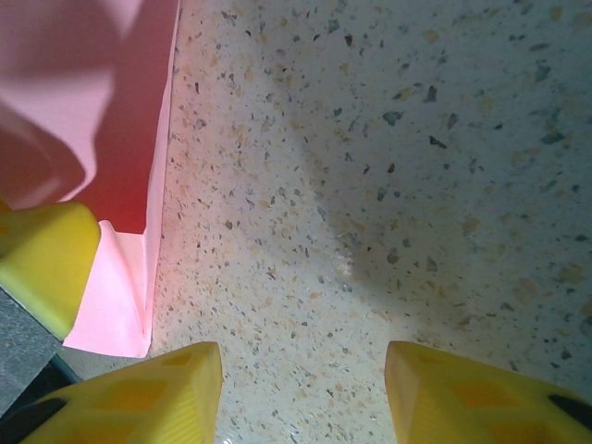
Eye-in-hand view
Calculate the tool-frame translation, excluding approach, that aligns the gripper with the pink paper sheet at [87, 65].
A. 3.1 in to the left, then 2.6 in up B. 3.1 in to the right, then 2.6 in up C. 3.1 in to the left, then 2.6 in down D. 3.1 in to the right, then 2.6 in down
Answer: A
Forward distance along the gripper's pointing direction, fingertips to the pink paper sheet at [87, 65]?
A. 30.7 in B. 6.5 in C. 14.1 in D. 3.0 in
Answer: D
